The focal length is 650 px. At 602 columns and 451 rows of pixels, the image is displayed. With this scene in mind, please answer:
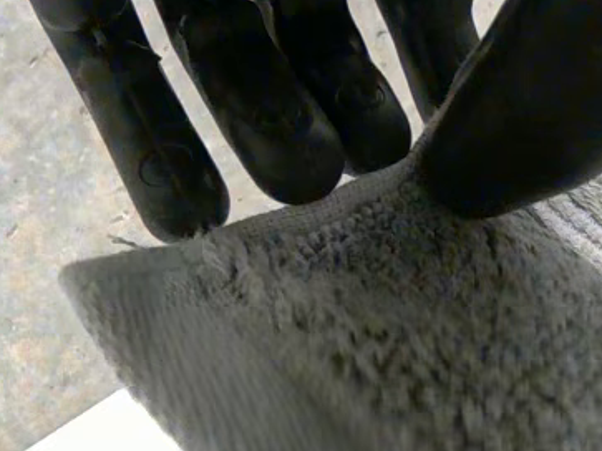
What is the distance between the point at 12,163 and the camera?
525mm

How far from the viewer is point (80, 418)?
0.529 m

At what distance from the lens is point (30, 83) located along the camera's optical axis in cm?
53.2

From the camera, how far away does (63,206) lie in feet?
1.767

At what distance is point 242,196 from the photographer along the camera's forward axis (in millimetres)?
594

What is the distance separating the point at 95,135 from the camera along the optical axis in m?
0.550

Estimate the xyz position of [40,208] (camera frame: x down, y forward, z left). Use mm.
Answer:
(-13, 531, 201)

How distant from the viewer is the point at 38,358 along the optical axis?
1.732 ft

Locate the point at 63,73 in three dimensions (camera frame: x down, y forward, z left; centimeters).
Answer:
(-12.0, 54.1, 18.6)

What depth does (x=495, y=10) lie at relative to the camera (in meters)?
0.723

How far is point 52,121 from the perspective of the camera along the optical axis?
1.760 feet
